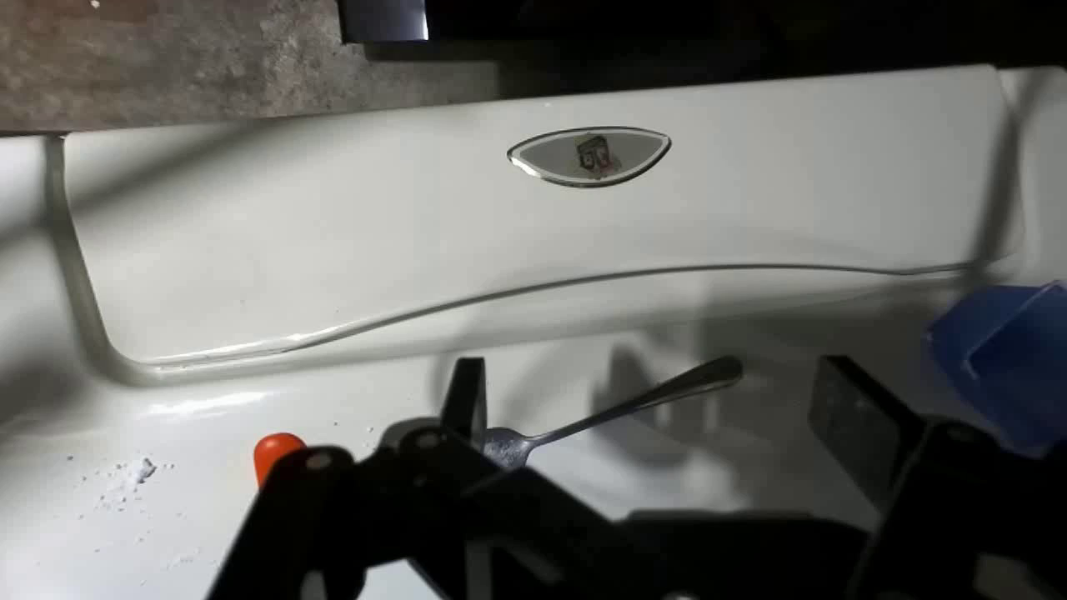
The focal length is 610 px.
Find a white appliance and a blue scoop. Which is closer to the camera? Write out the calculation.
White appliance: at (349, 384), depth ≈ 31.3 cm
Blue scoop: at (1002, 360), depth ≈ 35.9 cm
Comparison: 31.3 < 35.9
Closer: white appliance
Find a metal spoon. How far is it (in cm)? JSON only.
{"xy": [618, 411], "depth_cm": 33.7}
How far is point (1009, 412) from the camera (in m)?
0.351
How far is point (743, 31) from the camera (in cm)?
103.8
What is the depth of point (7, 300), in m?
0.305
